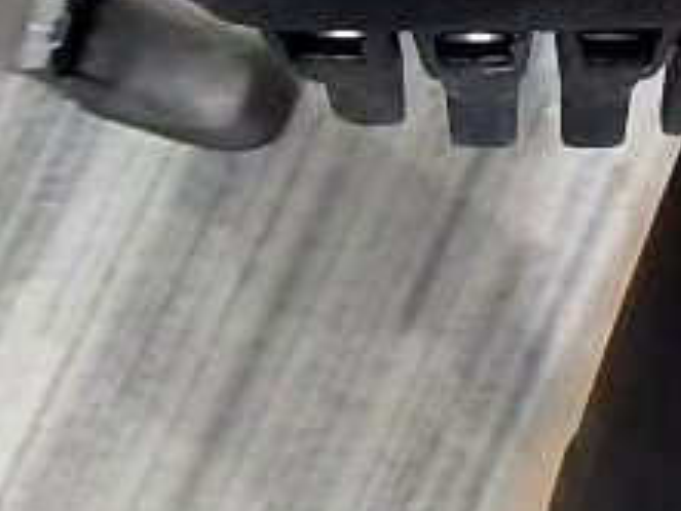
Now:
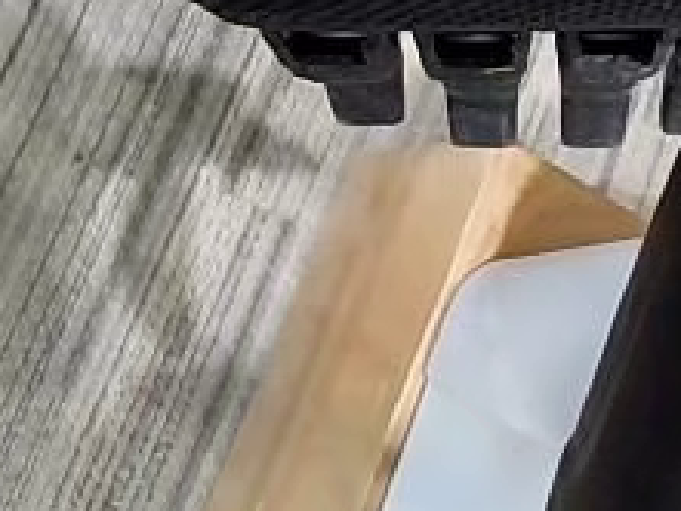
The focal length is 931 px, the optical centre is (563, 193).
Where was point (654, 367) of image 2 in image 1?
on the gripper
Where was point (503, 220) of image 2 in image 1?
out of view
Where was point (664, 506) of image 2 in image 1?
on the gripper
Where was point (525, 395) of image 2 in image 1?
out of view
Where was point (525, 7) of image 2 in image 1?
on the gripper
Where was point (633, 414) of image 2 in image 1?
on the gripper
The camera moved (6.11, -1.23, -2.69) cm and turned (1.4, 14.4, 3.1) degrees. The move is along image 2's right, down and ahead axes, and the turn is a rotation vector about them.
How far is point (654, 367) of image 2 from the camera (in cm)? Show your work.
Same point in image 1: it moves with the camera, so can't triangulate
Depth ≈ 7.6 cm
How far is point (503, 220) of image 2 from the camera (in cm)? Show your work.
Same point in image 1: out of view, so can't triangulate
Depth ≈ 47.6 cm
